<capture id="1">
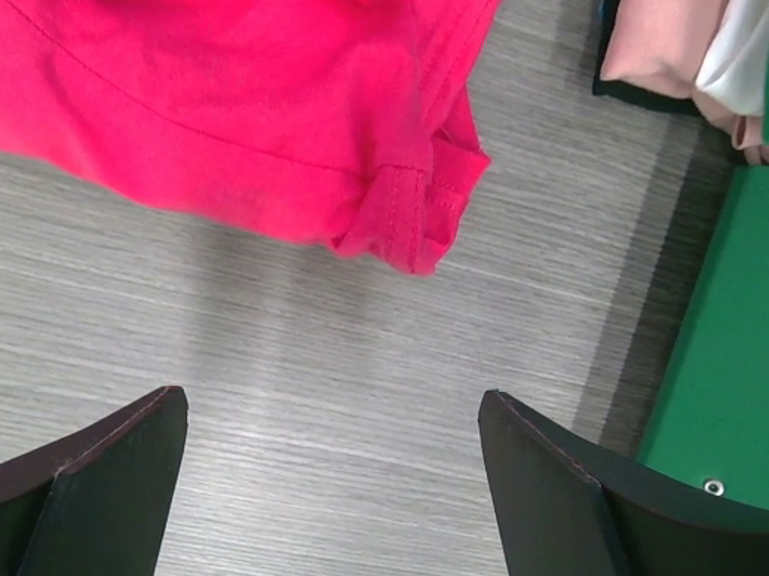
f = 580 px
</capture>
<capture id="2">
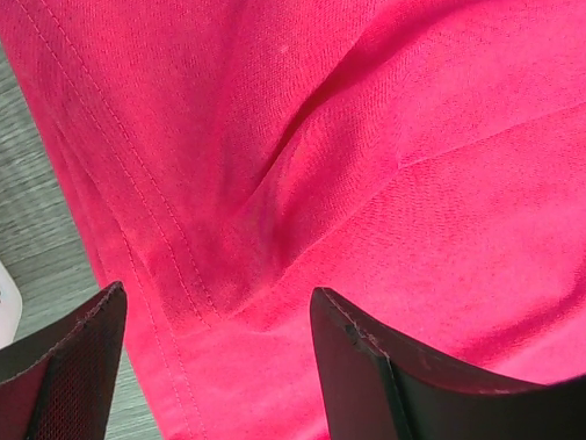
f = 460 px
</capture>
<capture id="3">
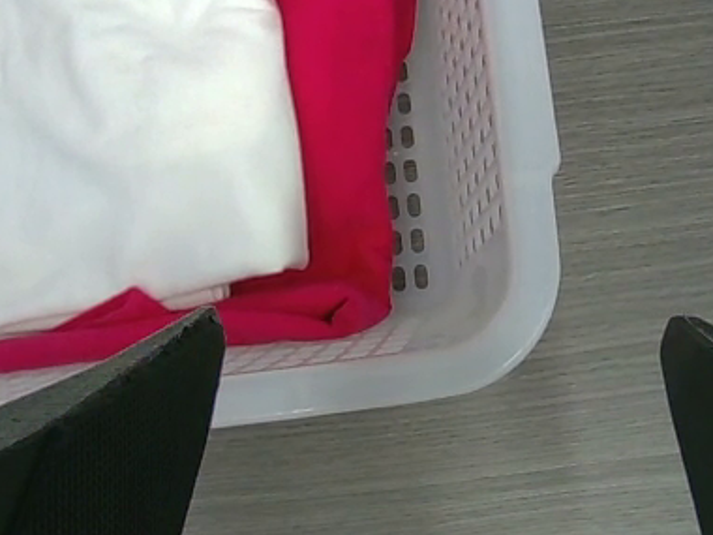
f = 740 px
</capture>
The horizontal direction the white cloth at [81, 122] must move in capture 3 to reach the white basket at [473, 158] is right.
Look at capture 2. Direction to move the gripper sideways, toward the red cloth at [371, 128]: right.
